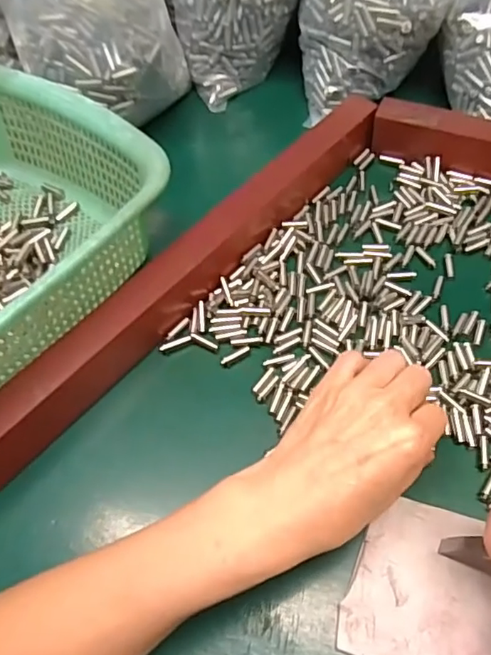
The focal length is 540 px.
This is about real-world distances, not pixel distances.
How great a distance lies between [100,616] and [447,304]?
282 mm

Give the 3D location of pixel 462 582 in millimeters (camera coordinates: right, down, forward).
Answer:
(114, 134, 263)

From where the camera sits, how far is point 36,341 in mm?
341

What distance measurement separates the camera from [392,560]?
0.901 feet

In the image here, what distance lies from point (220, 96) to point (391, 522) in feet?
1.31

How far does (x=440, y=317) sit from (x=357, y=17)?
249mm

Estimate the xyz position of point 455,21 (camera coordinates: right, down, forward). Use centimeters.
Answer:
(16.8, -23.7, 43.9)

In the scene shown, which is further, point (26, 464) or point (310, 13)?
point (310, 13)

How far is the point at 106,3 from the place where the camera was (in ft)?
1.51

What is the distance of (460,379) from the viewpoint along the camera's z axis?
1.087 feet

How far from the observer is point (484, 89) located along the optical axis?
0.43 meters

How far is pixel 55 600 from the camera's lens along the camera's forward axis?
0.764ft

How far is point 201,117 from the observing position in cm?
54.7

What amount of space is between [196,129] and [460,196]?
262 mm

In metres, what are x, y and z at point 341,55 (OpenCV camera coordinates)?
(0.082, -0.220, 0.464)

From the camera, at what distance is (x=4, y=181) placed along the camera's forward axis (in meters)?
0.46

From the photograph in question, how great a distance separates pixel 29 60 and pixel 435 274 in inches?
13.50

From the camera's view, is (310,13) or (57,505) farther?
(310,13)

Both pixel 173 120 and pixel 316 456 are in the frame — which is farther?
pixel 173 120

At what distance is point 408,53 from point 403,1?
0.04 metres

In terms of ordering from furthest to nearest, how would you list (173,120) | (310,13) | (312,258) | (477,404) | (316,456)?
(173,120)
(310,13)
(312,258)
(477,404)
(316,456)

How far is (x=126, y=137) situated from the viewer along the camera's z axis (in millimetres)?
375

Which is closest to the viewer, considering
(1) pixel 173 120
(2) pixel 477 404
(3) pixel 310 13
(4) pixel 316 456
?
(4) pixel 316 456
